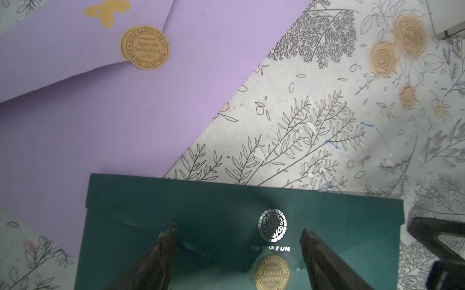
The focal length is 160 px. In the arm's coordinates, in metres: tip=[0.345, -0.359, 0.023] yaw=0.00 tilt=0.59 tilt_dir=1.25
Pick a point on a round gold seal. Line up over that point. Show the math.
Round gold seal: at (272, 275)
Where the gripper would land: (232, 231)
Offset right in the image: about 0.027 m
Offset up in the image: about -0.029 m
Image right, in the arm's axes = (cos(yaw), sin(yaw)) = (cos(0.00), sin(0.00)) = (1.000, 0.000)
Image up, in the arm's axes = (-sin(yaw), cos(yaw)) = (0.000, 1.000)
Move = offset right * image right + offset up * image up = 0.027 * (1.000, 0.000) + (-0.029) * (0.000, 1.000) = (0.027, -0.029) m
Goal = tip + move = (0.345, -0.359) + (0.027, -0.029) = (0.372, -0.388) m
Distance to move = sqrt(0.027^2 + (-0.029)^2) = 0.040 m
Already lined up (within 0.02 m)? 0.040 >= 0.02, so no
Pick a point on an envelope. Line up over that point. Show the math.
Envelope: at (133, 206)
Where the gripper would land: (232, 231)
Offset right in the image: about -0.058 m
Offset up in the image: about 0.018 m
Image right, in the arm's axes = (cos(yaw), sin(yaw)) = (cos(0.00), sin(0.00)) = (1.000, 0.000)
Image up, in the arm's axes = (-sin(yaw), cos(yaw)) = (0.000, 1.000)
Move = offset right * image right + offset up * image up = -0.058 * (1.000, 0.000) + 0.018 * (0.000, 1.000) = (-0.058, 0.018) m
Goal = tip + move = (0.345, -0.359) + (-0.058, 0.018) = (0.287, -0.341) m
Distance to move = sqrt((-0.058)^2 + 0.018^2) = 0.061 m
Already lined up (within 0.02 m)? 0.061 >= 0.02, so no
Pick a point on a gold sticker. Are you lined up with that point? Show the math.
Gold sticker: at (144, 41)
Where the gripper would land: (232, 231)
Offset right in the image: about -0.055 m
Offset up in the image: about 0.111 m
Image right, in the arm's axes = (cos(yaw), sin(yaw)) = (cos(0.00), sin(0.00)) = (1.000, 0.000)
Image up, in the arm's axes = (-sin(yaw), cos(yaw)) = (0.000, 1.000)
Move = offset right * image right + offset up * image up = -0.055 * (1.000, 0.000) + 0.111 * (0.000, 1.000) = (-0.055, 0.111) m
Goal = tip + move = (0.345, -0.359) + (-0.055, 0.111) = (0.290, -0.248) m
Distance to move = sqrt((-0.055)^2 + 0.111^2) = 0.124 m
Lined up (within 0.02 m)? 0.124 >= 0.02, so no
